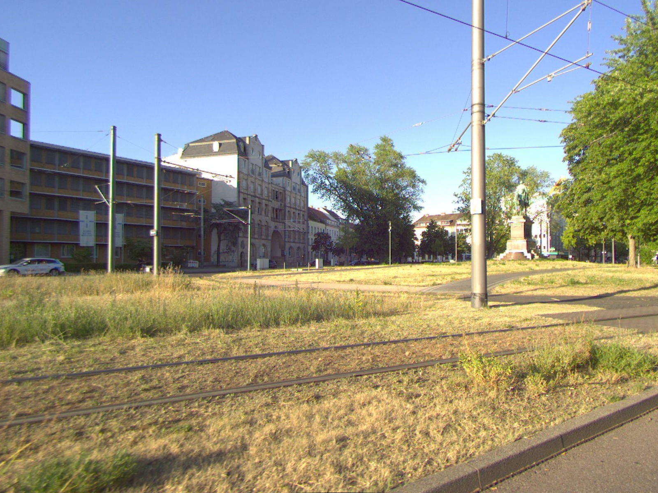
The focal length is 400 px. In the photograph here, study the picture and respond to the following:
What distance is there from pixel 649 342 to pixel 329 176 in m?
62.9

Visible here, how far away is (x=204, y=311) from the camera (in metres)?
8.71

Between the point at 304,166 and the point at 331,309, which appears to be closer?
the point at 331,309

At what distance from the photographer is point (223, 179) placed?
75.8 m

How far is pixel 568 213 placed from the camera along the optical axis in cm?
3834

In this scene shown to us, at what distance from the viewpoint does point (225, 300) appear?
1002cm

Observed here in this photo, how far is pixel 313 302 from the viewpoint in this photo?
1031cm

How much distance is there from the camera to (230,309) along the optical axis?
9711mm

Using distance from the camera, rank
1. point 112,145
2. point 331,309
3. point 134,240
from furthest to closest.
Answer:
point 134,240, point 112,145, point 331,309

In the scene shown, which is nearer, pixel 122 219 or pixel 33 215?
pixel 33 215

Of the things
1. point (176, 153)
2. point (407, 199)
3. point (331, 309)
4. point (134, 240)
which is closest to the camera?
point (331, 309)

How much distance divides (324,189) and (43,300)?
198ft

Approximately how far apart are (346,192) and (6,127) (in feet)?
148

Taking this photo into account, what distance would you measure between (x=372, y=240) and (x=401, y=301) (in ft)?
186

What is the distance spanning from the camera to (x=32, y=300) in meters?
8.08

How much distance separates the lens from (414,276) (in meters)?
24.2

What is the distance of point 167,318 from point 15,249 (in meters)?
60.4

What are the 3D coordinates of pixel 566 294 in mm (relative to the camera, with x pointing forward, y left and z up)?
(15473, -9286, -1798)

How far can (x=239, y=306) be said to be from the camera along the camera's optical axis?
967 cm

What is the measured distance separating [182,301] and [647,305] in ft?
42.6

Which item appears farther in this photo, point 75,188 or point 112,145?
point 75,188

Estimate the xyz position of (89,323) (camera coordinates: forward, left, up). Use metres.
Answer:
(7.64, 4.42, -1.36)

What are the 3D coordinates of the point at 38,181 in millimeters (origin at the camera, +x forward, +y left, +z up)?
(55948, 39084, 8386)
